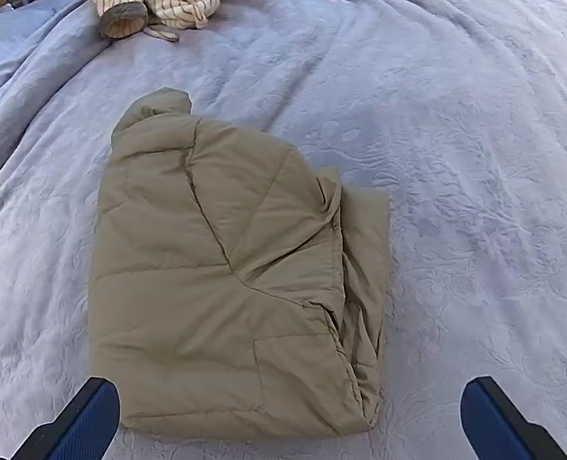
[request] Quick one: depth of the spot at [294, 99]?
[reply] Approx. 59 centimetres.
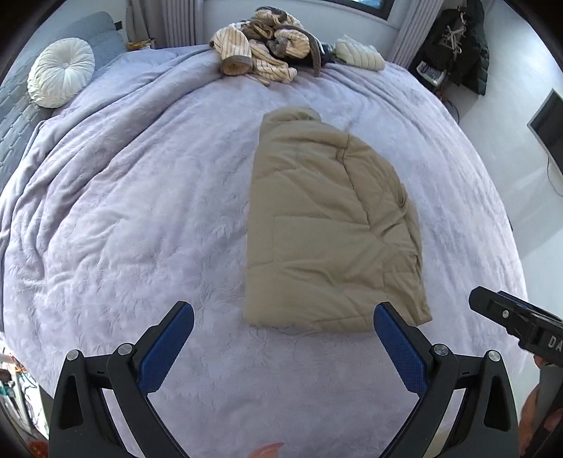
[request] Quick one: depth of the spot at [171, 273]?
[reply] Approx. 31 centimetres.
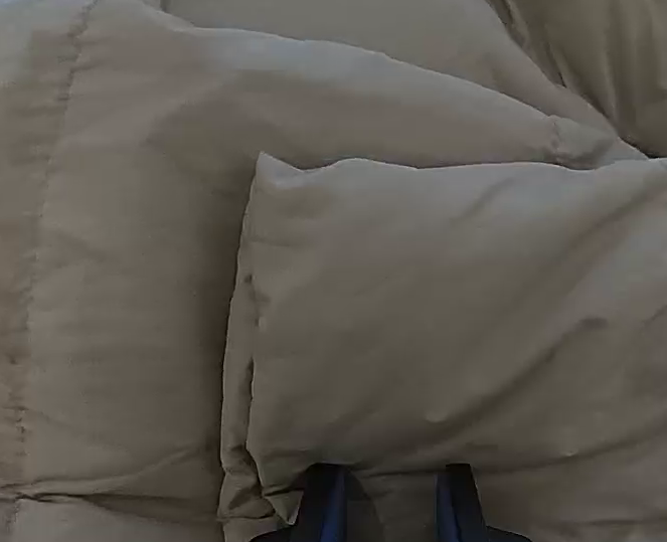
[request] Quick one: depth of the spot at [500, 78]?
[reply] Approx. 13 centimetres.
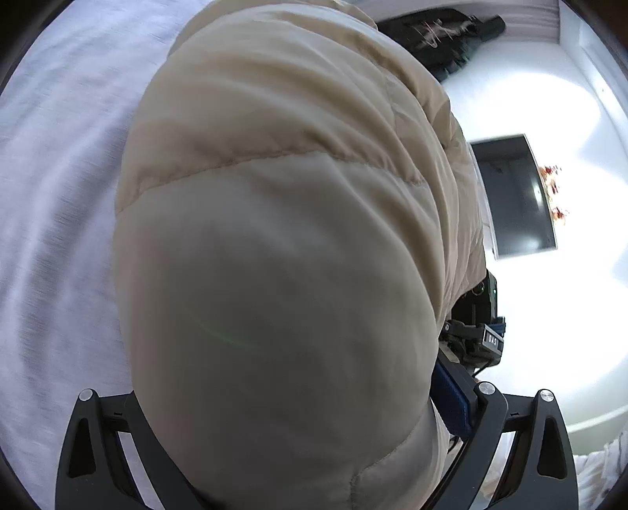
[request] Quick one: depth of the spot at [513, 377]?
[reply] Approx. 91 centimetres.
